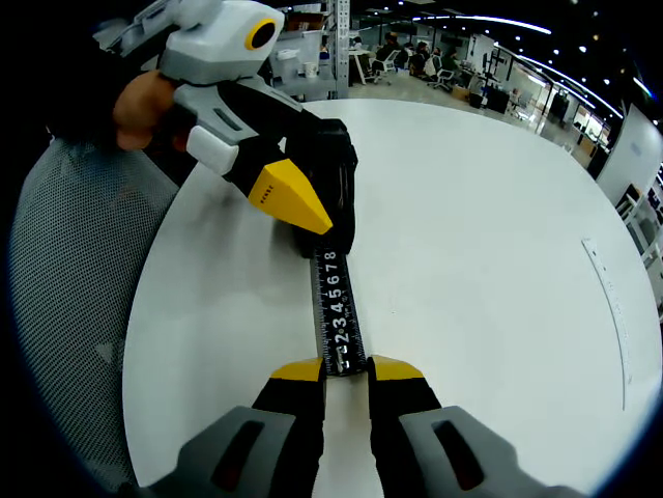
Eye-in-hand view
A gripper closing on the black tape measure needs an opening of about 2.4 centimeters.
